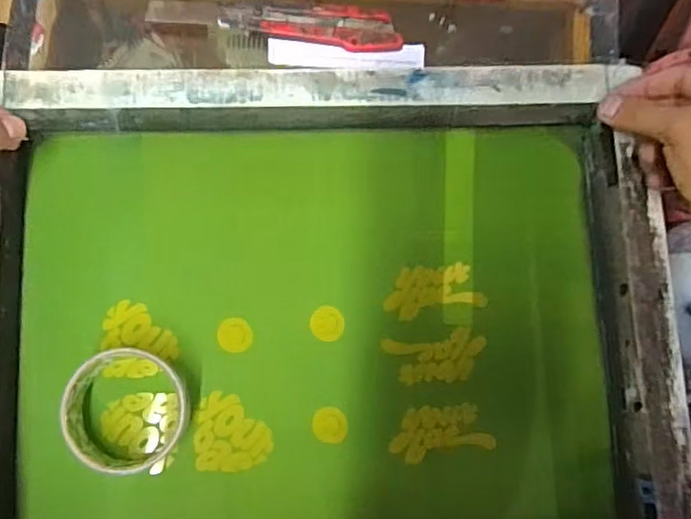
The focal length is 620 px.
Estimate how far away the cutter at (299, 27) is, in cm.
50.5
